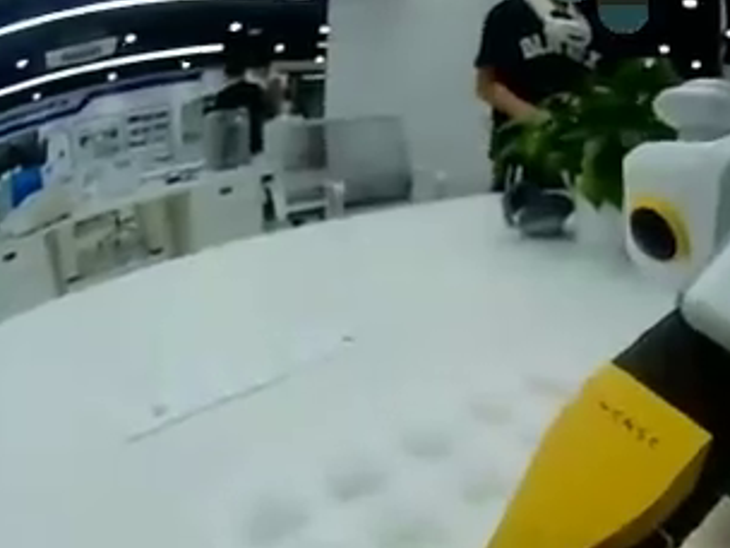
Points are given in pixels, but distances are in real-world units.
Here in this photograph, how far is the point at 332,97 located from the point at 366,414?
12.614 feet

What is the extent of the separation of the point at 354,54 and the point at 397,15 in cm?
50.1

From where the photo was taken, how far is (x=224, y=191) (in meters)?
2.708

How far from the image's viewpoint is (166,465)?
347 millimetres

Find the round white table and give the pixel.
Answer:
(51, 467)

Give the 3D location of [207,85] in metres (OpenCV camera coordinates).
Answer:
(-1.775, -2.019, 5.035)

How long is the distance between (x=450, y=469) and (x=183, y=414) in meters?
0.256

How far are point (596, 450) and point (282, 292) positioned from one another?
25.29 inches

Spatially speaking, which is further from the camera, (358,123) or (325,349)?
(358,123)

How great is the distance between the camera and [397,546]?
8.41 inches

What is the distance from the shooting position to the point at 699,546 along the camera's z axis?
0.171 metres

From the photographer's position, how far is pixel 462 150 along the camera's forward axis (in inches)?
113.35

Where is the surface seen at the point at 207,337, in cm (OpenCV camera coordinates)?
(-18.5, 6.4, 57.2)

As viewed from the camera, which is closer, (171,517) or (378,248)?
(171,517)

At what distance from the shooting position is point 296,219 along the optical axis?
284.8 centimetres

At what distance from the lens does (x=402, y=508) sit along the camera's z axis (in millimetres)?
240

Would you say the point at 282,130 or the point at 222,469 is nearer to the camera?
the point at 222,469

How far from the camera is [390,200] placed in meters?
2.789
